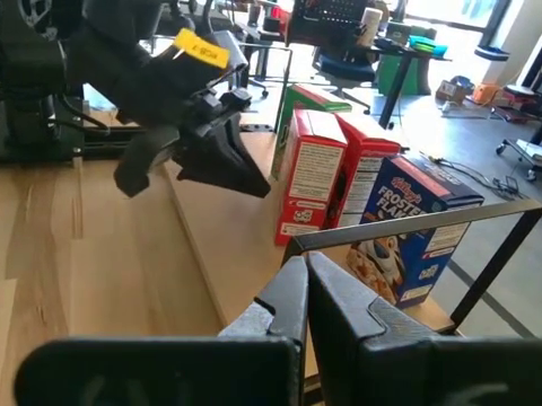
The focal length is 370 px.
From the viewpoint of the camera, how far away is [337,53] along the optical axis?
234.7cm

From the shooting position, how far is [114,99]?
1.004 ft

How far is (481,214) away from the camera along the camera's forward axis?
0.757ft

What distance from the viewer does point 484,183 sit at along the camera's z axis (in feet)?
9.029

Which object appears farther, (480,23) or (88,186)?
(480,23)

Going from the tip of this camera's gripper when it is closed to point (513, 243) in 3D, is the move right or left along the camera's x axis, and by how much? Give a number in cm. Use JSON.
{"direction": "right", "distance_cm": 17.4}

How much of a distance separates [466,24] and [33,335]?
5.394 metres

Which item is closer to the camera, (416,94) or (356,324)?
(356,324)

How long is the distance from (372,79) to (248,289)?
11.048ft

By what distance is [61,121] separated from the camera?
50.8 cm

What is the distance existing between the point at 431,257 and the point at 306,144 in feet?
0.449

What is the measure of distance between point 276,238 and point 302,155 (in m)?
0.096

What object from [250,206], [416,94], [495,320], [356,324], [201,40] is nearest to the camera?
[356,324]

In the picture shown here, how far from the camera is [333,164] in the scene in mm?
324

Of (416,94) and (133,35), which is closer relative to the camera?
(133,35)

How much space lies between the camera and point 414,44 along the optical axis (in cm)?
269.2

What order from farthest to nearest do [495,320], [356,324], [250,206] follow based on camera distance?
1. [495,320]
2. [250,206]
3. [356,324]

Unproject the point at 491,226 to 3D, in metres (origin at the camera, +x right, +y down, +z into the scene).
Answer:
(1.379, 0.145, 2.265)

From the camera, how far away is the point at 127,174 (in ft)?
0.844

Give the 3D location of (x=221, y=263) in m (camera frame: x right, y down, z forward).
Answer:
(-0.046, 0.056, 0.341)

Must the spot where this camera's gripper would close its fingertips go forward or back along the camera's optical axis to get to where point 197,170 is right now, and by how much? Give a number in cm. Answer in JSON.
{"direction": "forward", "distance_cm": 20.9}

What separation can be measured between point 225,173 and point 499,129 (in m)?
4.576

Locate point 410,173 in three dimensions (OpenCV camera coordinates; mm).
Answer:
(109, -23, 285)

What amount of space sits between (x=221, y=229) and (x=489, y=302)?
1.745m

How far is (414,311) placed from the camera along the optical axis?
0.328 metres

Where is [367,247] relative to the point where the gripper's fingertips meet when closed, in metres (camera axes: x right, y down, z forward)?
(0.078, 0.023, 0.227)

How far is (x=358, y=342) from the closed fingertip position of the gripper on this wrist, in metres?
0.050
